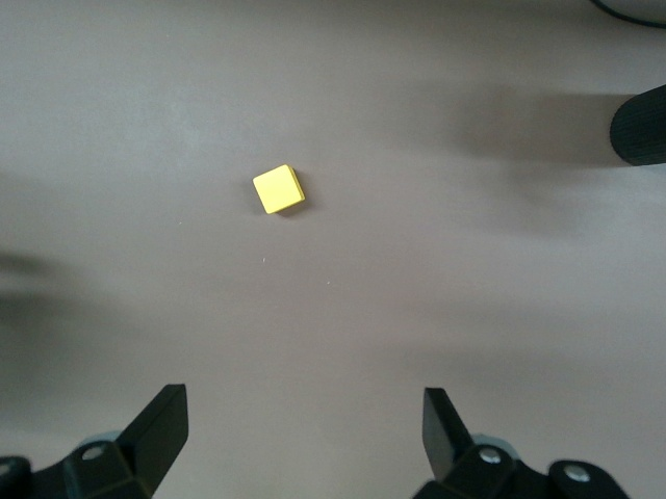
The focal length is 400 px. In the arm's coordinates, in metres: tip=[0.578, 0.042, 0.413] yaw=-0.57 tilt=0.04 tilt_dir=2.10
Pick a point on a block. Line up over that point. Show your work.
Block: at (278, 187)
Where the gripper would land: (335, 264)
Error right in the image ≈ -0.069 m
Error up in the image ≈ 0.106 m
Image right, in the arm's axes = (cos(yaw), sin(yaw)) = (cos(-0.57), sin(-0.57)) = (0.842, -0.540)
Image up, in the arm's axes = (-sin(yaw), cos(yaw)) = (0.540, 0.842)
Move = error right × image right + error up × image up = -0.069 × (0.842, -0.540) + 0.106 × (0.540, 0.842) = (-0.001, 0.127) m
Goal = tip + move = (0.578, 0.042) + (-0.001, 0.127) = (0.577, 0.169) m
Distance to move = √((-0.001)² + 0.127²) = 0.127 m
Lined up before the move (within 0.02 m)? 0.127 ≥ 0.02, so no
